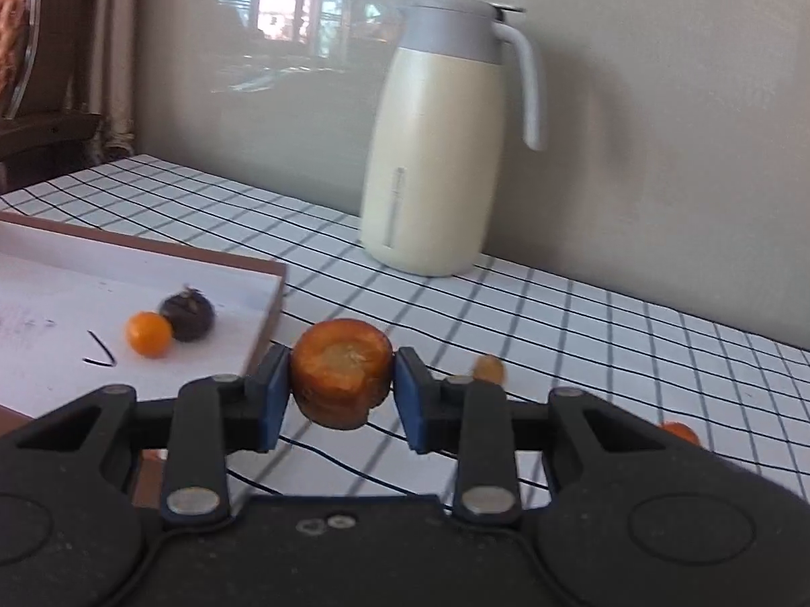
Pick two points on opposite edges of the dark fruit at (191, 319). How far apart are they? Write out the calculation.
Actual span ≈ 3.7 cm
Opposite edges: (177, 294), (202, 337)
Span in the image = sqrt((202 - 177)^2 + (337 - 294)^2) = 50 px
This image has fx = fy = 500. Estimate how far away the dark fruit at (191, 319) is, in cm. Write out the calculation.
Distance = focal length * actual span / span in the image = 500 * 3.7 / 50 = 37.0 cm
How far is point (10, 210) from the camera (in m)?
0.528
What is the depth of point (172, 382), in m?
0.317
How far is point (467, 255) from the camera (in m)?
0.513
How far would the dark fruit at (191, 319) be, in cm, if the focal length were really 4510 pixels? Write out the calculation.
Distance = focal length * actual span / span in the image = 4510 * 3.7 / 50 = 333.7 cm
